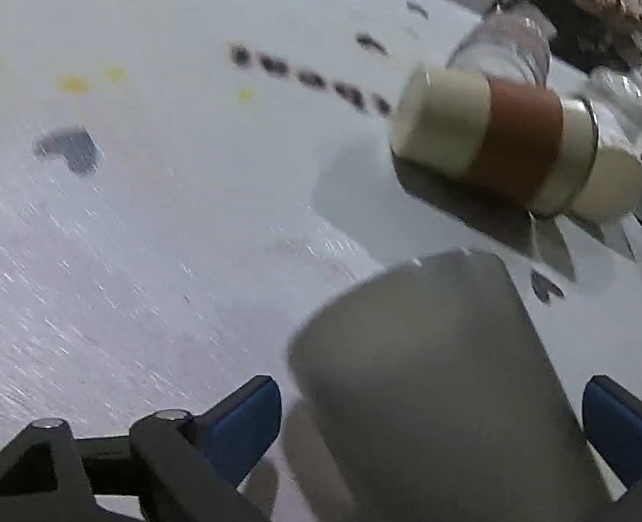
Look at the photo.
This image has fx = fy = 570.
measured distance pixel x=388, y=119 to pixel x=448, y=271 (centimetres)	24.1
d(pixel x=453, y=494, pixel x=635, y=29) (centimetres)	148.3
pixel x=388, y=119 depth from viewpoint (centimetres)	35.6
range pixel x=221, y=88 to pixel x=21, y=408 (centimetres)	20.8
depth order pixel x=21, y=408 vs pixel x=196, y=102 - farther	pixel x=196, y=102
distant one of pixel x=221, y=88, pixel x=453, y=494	pixel x=221, y=88
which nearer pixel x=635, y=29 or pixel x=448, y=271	pixel x=448, y=271
